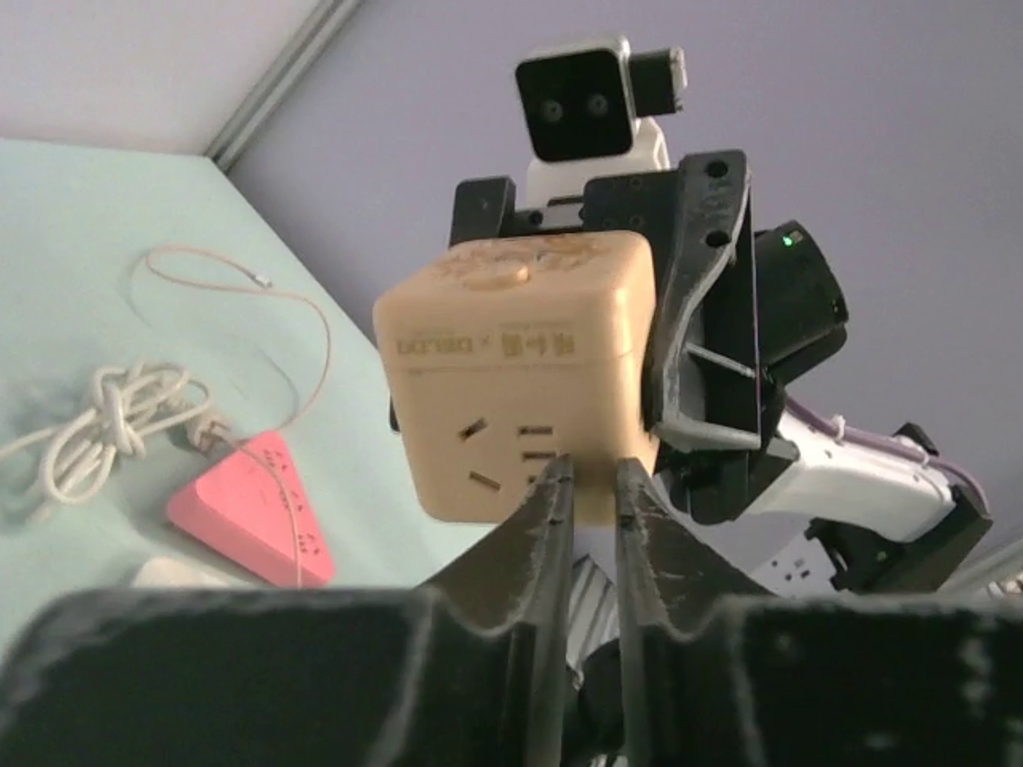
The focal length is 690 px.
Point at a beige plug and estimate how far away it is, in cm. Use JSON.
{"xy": [515, 326], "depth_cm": 14.4}
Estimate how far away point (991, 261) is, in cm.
74.7
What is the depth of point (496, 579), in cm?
8.1
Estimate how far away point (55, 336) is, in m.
0.543
